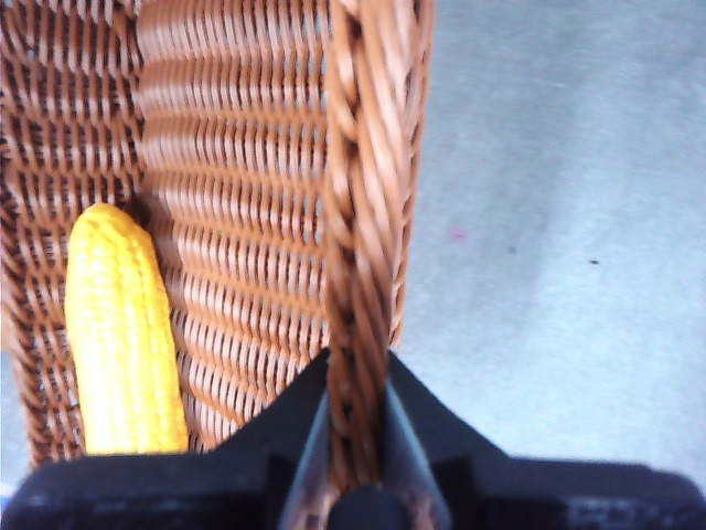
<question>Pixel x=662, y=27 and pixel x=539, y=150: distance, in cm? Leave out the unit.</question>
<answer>11.1</answer>
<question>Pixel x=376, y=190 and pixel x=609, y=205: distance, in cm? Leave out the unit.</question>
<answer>29.0</answer>
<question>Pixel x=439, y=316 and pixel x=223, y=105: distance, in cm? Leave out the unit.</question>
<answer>21.1</answer>
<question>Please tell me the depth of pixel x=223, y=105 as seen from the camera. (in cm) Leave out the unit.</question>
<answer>20.5</answer>
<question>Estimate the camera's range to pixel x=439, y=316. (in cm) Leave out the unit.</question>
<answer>35.2</answer>
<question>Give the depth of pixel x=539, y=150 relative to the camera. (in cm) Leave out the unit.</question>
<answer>34.0</answer>
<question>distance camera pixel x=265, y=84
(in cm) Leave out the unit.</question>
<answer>19.0</answer>
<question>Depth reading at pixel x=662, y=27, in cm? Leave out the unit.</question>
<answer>32.8</answer>
